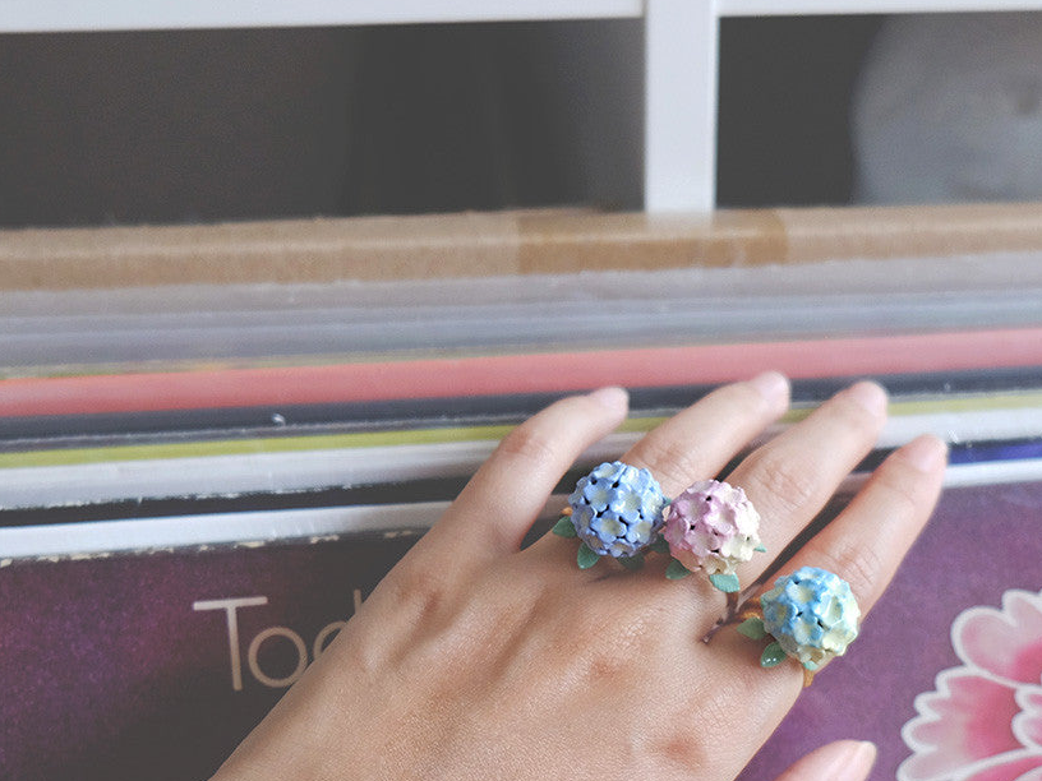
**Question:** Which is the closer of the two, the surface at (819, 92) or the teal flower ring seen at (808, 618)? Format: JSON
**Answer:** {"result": "teal flower ring seen at (808, 618)"}

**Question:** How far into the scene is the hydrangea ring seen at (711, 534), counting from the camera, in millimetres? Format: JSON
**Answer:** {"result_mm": 336}

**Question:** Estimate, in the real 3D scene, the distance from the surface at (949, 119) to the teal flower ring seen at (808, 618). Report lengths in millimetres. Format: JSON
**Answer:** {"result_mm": 175}

